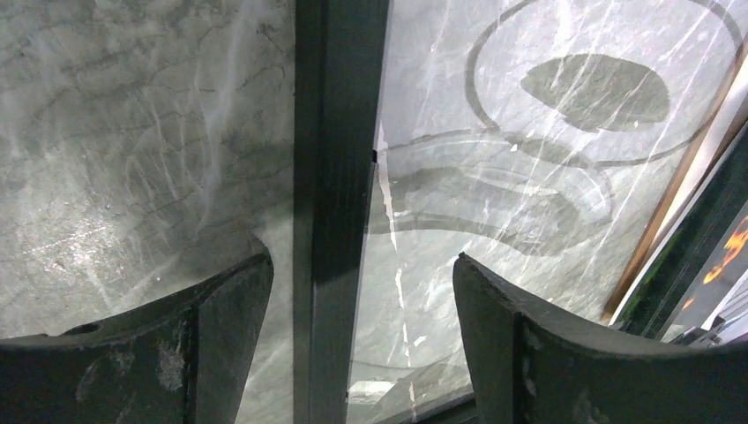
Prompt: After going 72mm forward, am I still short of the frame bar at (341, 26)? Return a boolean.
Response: false

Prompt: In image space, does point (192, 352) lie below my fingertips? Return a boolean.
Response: true

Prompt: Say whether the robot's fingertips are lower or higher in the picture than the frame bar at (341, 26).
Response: lower

